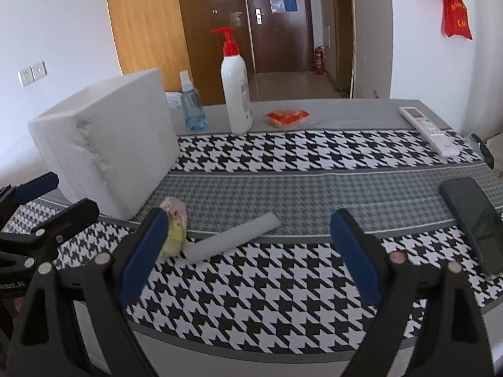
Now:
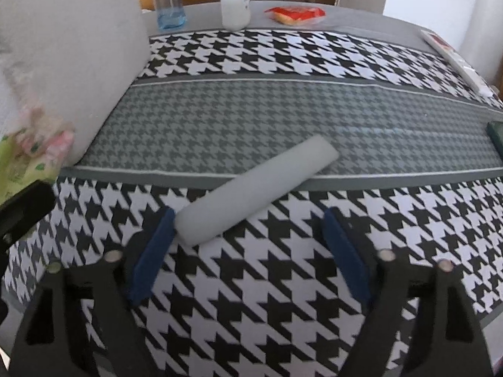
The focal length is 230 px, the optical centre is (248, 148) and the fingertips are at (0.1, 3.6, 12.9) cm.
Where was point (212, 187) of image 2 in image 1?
[205, 238]
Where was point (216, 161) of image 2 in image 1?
[212, 225]
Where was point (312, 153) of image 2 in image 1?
[263, 222]
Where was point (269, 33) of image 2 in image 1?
[263, 136]
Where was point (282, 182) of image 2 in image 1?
[243, 237]
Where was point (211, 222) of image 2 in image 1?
[202, 253]
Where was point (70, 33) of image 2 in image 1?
[130, 143]
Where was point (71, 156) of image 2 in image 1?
[127, 214]
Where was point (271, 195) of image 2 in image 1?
[236, 243]
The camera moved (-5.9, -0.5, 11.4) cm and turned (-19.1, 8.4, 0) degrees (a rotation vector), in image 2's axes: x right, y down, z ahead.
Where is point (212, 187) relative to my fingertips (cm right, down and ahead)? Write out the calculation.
Match in image 1: (205, 238)
Lens distortion: too large to triangulate
Estimated depth: about 13.7 cm
Right of the camera = (x - centre x) * depth / focal length = (212 - 248) * 13.7 / 230 = -2.1 cm
Down from the camera = (y - centre y) * depth / focal length = (187 - 148) * 13.7 / 230 = 2.3 cm
From the fingertips = (right, down, depth) - fingertips = (-2.1, 2.3, 13.7) - (0.1, 3.6, 12.9) = (-2.2, -1.3, 0.8) cm
If I closed now, would that point be between the fingertips? maybe
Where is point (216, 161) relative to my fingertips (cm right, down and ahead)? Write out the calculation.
Match in image 1: (212, 225)
Lens distortion: small
With the camera's turn undone = (212, 225) rotated by (19.1, -8.4, 0) degrees = (179, 147)
Parallax in x = 179 - 216 = -37 px
Pixels from centre = 179 - 248 = -69 px
Depth = (focal length * move right - pixels from centre * move ahead) / parallax = (230 * (-5.9) - (-69) * 11.4) / (-37) = (-1357 - (-786.6)) / (-37) = -570.4 / (-37) = 15.4 cm
Right of the camera = (x - centre x) * depth / focal length = (216 - 248) * 15.4 / 230 = -2.1 cm
Down from the camera = (y - centre y) * depth / focal length = (161 - 148) * 15.4 / 230 = 0.9 cm
From the fingertips = (right, down, depth) - fingertips = (-2.1, 0.9, 15.4) - (0.1, 3.6, 12.9) = (-2.2, -2.7, 2.5) cm
If I closed now, would that point be between the fingertips? no
